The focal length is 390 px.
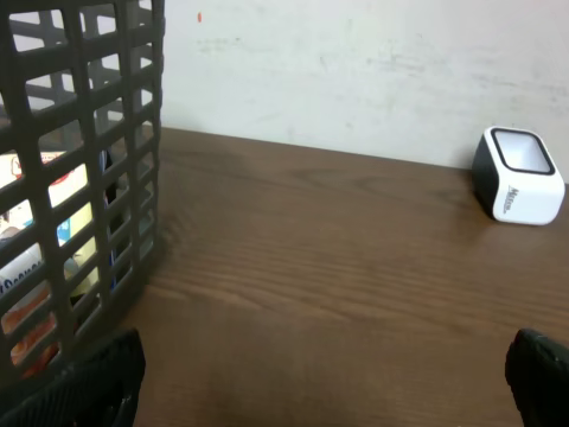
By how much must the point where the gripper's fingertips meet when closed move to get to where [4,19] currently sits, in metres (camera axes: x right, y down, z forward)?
(-0.102, -0.099, 0.043)

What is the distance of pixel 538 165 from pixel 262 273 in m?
0.373

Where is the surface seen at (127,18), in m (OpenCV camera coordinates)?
(-0.080, -0.101, 0.206)

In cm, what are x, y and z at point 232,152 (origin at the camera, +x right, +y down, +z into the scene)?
(-7.3, -8.9, 57.1)

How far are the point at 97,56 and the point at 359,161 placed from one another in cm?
43.9

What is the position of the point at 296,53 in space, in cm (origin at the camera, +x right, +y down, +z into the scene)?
(1.9, -22.7, 54.7)

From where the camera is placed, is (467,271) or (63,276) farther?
(467,271)

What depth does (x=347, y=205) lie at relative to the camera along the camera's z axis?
0.472m

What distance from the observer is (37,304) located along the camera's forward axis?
8.12 inches

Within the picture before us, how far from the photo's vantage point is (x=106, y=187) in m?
0.232

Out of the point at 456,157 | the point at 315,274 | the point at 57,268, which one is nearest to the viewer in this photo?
the point at 57,268

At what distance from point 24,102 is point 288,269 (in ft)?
0.828

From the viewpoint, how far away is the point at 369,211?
462 mm

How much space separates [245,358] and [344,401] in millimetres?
76

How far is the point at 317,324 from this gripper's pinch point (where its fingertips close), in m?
0.224

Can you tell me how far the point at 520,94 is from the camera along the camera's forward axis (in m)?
0.521

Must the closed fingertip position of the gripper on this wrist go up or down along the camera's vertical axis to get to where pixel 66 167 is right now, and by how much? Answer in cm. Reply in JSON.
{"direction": "up", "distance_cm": 5.5}

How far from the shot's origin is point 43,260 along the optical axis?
0.193 meters

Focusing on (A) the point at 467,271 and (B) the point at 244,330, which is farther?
(A) the point at 467,271

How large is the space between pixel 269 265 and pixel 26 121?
0.242 m

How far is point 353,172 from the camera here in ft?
1.804

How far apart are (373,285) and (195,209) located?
214 mm

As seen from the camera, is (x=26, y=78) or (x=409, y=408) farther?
(x=409, y=408)

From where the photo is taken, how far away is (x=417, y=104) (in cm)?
55.3

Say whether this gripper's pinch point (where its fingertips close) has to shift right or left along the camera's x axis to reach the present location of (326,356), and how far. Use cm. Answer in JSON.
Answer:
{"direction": "right", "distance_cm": 2.3}

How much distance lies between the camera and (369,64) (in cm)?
53.8

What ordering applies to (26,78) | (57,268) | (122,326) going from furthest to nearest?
1. (122,326)
2. (57,268)
3. (26,78)
